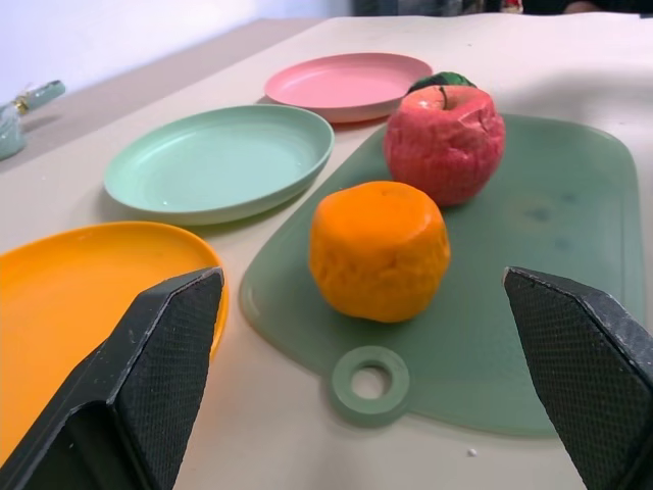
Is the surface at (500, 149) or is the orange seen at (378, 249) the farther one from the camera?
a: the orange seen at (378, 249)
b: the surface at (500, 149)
b
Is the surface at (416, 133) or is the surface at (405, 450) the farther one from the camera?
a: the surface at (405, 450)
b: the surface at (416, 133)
b
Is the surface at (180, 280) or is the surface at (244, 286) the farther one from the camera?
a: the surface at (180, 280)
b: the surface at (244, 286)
b
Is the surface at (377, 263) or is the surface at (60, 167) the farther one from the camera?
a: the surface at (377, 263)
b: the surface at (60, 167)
b
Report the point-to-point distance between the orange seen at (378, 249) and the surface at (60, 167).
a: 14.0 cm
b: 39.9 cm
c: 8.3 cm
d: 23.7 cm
b
